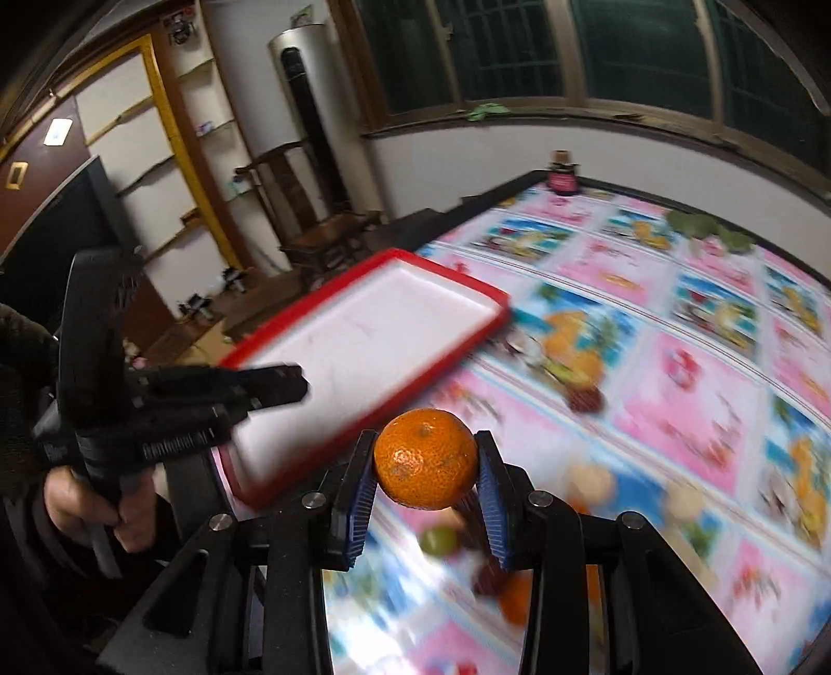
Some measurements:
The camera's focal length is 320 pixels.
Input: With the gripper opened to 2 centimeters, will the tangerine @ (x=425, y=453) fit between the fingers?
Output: no
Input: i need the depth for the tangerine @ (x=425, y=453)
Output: I'd say 4.0 inches.
